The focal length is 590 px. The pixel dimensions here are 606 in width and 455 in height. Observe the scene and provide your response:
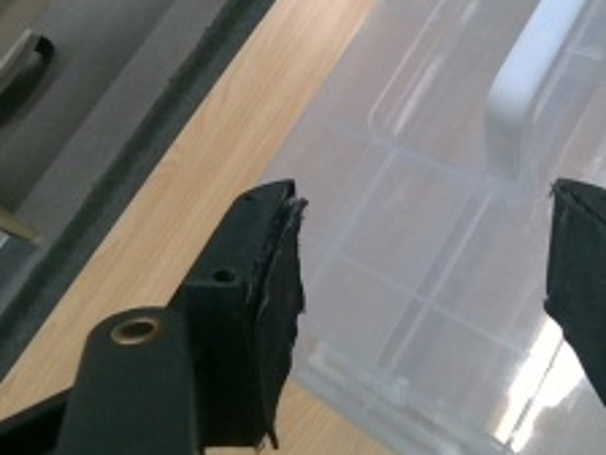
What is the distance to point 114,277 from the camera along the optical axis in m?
0.513

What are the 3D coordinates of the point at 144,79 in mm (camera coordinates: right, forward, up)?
(-424, 1621, 401)

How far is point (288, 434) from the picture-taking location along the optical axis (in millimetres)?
388

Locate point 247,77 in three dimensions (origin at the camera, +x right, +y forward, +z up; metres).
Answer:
(-0.050, 0.542, 0.139)

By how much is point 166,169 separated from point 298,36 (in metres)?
0.170

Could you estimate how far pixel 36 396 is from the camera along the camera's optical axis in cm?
50.0

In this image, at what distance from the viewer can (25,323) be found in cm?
144.3

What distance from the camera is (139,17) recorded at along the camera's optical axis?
175.2cm

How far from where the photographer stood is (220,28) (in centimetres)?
157.1

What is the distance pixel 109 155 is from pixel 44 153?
24.6 cm

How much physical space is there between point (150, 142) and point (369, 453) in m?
1.274

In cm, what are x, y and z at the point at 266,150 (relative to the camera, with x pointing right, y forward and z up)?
(-2.9, 49.5, 6.5)

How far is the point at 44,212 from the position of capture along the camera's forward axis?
5.175 feet

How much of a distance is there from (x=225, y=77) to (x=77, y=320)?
24.9 cm

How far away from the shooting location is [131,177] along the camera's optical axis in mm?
1488

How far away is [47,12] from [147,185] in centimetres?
175.1

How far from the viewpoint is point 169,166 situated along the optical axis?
1.768ft
